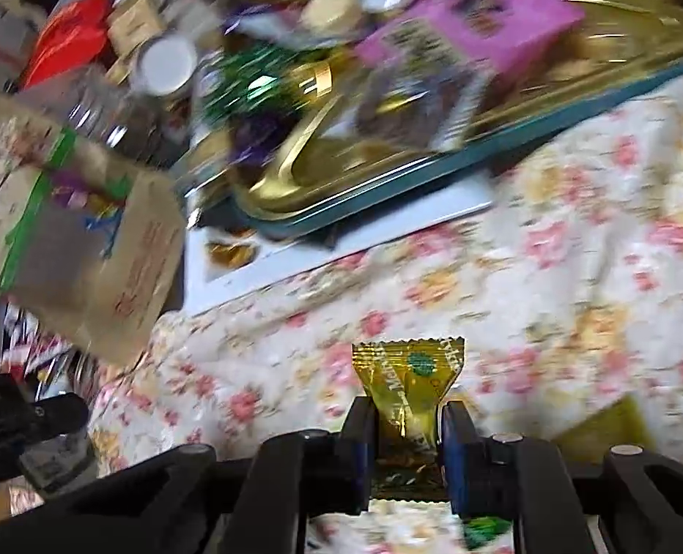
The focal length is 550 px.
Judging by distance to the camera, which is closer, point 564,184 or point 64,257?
point 564,184

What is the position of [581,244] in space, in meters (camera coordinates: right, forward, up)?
(0.116, 0.248, 0.016)

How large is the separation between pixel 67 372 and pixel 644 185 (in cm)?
43.7

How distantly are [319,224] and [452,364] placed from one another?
17.3 cm

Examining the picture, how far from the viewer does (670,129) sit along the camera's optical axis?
0.740ft

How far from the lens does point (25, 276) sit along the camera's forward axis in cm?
34.8

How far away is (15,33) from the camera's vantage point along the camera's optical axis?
189.5 cm

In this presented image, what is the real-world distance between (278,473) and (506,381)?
198 mm

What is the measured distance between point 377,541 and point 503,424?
93 mm

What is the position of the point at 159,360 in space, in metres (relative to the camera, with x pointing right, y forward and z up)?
(-0.129, 0.368, -0.058)

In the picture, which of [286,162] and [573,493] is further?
[286,162]

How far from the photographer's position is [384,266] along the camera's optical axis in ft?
1.006

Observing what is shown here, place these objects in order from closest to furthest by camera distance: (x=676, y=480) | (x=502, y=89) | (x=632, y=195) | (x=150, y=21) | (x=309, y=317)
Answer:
1. (x=676, y=480)
2. (x=632, y=195)
3. (x=502, y=89)
4. (x=309, y=317)
5. (x=150, y=21)

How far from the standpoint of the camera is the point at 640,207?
233mm

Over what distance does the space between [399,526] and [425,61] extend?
0.776ft

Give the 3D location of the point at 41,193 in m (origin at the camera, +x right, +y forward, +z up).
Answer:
(-0.220, 0.352, 0.060)

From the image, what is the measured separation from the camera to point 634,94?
0.235m

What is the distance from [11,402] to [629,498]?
19.9 cm

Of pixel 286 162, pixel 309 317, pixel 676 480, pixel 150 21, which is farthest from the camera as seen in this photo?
pixel 150 21

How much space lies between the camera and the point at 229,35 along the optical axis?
1.159 ft

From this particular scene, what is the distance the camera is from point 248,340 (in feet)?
1.112

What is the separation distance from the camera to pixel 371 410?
0.128 m

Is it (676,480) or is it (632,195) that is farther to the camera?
(632,195)
